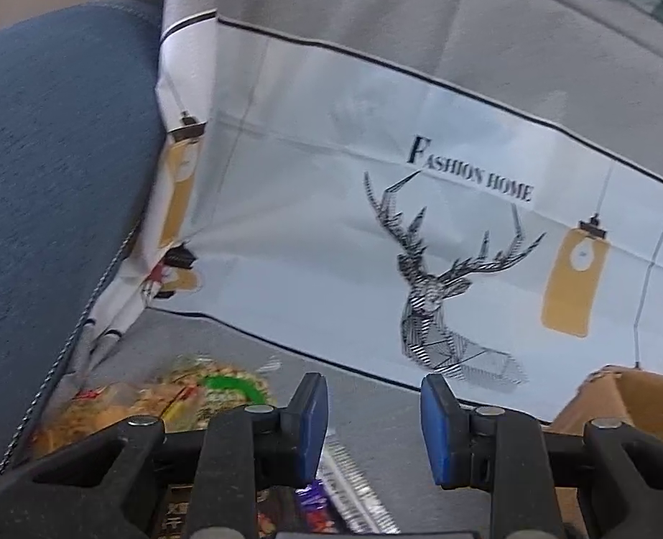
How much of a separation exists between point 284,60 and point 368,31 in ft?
0.27

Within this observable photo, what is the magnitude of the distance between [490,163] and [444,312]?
0.15 m

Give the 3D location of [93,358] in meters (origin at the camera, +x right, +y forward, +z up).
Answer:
(-0.160, 0.328, -0.060)

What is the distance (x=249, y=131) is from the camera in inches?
18.64

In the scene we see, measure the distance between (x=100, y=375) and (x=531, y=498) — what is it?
1.036ft

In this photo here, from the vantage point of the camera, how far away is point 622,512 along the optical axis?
0.06 meters

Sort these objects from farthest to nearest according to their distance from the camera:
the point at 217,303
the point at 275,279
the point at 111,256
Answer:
the point at 275,279, the point at 217,303, the point at 111,256

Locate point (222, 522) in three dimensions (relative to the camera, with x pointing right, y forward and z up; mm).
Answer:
(-15, 66, -34)

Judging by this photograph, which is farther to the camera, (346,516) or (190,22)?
(190,22)

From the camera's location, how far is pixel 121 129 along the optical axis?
0.33 m

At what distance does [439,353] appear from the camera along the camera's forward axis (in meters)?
0.46

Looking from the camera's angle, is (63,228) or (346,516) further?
(346,516)

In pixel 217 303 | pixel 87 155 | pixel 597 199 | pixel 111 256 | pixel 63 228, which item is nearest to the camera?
pixel 63 228

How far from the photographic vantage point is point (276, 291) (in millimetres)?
456

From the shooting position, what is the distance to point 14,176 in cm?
22.2

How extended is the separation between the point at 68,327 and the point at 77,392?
4.2cm

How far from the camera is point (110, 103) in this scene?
1.062 feet

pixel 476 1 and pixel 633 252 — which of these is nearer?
pixel 476 1

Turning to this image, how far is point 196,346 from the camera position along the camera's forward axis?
374 millimetres

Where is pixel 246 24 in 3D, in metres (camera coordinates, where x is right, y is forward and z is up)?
(-0.081, 0.443, 0.220)

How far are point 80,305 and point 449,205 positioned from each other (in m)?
0.34

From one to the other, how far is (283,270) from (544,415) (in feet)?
0.87

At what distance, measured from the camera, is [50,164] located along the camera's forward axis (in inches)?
9.90
